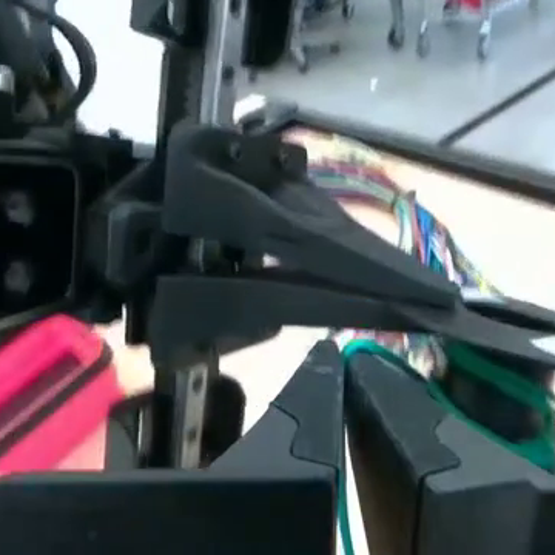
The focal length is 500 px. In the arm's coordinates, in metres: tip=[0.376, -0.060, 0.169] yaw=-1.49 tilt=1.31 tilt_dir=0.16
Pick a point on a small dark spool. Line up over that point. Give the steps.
Small dark spool: pixel (515, 421)
Where the gripper would land: below the picture
Offset right in the picture: about 0.034 m
Offset up in the picture: about -0.002 m
Picture right, in the arm's axes = (cos(yaw), sin(yaw)) = (cos(-1.49), sin(-1.49)) = (0.081, -0.997)
Picture up, in the arm's axes = (-sin(yaw), cos(yaw)) = (0.997, 0.081)
Move = offset right * picture right + offset up * picture up = 0.034 * (0.081, -0.997) + (-0.002) * (0.997, 0.081) = (0.001, -0.034) m
Target = tip + move = (0.376, -0.060) + (0.001, -0.034) = (0.377, -0.094) m
Length of the move = sqrt(0.001^2 + (-0.034)^2) = 0.034 m
Lined up already (within 0.02 m)? 0.034 >= 0.02, so no
